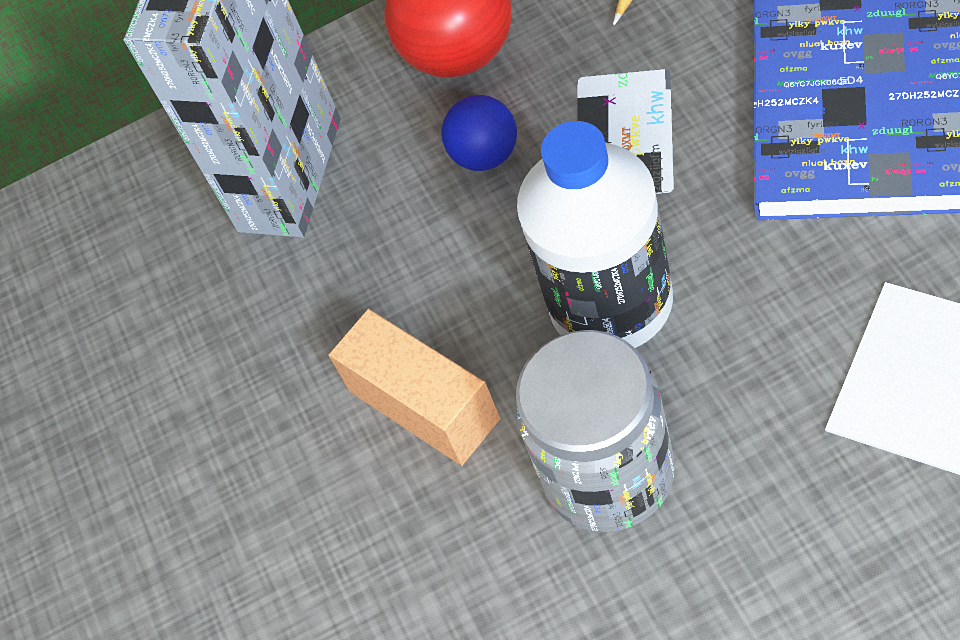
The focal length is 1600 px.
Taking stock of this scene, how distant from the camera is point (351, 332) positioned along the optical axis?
82.8 cm

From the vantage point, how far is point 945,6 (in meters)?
0.89

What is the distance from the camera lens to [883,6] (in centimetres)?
89.7

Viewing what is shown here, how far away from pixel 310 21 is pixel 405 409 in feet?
2.40

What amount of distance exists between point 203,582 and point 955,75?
19.02 inches

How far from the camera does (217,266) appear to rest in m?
0.92

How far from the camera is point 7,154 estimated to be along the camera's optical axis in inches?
55.77

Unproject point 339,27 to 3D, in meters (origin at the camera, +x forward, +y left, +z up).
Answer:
(0.994, 0.087, 0.182)

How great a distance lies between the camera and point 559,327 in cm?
84.3

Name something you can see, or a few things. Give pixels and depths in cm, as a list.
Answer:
- box (415, 386): 80.4 cm
- jar (595, 430): 71.5 cm

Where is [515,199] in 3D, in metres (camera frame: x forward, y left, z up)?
(0.903, -0.020, 0.068)

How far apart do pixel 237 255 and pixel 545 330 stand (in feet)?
0.63

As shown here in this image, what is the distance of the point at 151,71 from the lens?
2.625 feet

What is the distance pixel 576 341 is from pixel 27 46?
30.26 inches

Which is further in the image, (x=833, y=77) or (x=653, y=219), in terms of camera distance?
(x=833, y=77)

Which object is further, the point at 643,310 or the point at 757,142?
the point at 757,142

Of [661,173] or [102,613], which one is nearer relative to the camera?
[102,613]

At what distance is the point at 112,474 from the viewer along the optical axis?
0.86 meters
